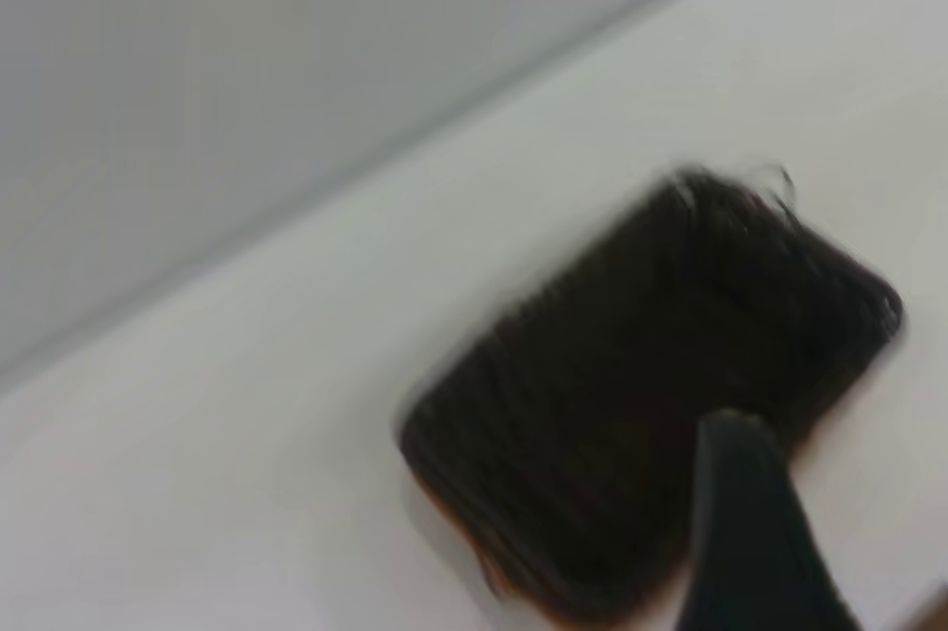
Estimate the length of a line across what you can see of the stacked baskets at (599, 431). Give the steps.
Real span ~ 31.9 cm
Opposite edges: (478, 553), (805, 227)
Span in pixels = sqrt((805 - 478)**2 + (553 - 227)**2) = 462 px
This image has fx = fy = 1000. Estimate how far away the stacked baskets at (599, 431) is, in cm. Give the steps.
Depth = focal length * real span / span in pixels = 1000 * 31.9 / 462 = 69.0 cm
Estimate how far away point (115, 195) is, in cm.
76.6
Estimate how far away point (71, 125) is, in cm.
69.8
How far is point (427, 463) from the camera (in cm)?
64.2
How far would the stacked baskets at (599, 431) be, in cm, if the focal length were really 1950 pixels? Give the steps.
Depth = focal length * real span / span in pixels = 1950 * 31.9 / 462 = 134.6 cm
